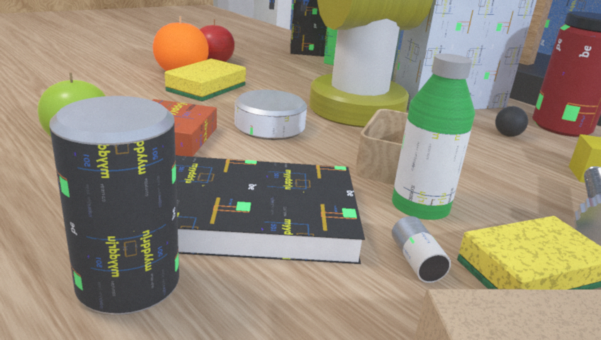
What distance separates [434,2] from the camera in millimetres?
633

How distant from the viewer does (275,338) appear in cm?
30.2

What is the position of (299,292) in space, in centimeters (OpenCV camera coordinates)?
(-0.1, 8.4, 34.2)

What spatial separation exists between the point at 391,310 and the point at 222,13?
3.571ft

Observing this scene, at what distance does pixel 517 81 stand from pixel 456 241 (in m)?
1.67

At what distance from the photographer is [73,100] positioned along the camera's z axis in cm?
48.2

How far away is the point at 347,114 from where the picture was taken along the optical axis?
622mm

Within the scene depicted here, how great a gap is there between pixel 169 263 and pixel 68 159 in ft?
0.30

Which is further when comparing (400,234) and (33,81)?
(33,81)

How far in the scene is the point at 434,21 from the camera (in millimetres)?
642

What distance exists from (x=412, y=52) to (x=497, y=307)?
50.3 cm

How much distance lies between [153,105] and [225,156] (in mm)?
230

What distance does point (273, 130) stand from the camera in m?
0.56

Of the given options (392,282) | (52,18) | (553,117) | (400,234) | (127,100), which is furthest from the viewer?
(52,18)

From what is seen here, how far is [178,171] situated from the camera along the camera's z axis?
0.43 m

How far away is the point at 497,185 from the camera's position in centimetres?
51.6

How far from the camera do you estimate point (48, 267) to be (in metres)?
0.34

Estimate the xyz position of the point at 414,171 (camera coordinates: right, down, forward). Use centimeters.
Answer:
(9.8, 0.2, 42.9)

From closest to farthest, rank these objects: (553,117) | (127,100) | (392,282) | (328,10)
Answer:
(127,100), (392,282), (328,10), (553,117)

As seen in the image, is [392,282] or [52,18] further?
[52,18]

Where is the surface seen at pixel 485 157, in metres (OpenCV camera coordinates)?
(0.215, -0.014, 0.578)

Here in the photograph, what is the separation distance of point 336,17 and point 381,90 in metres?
0.11
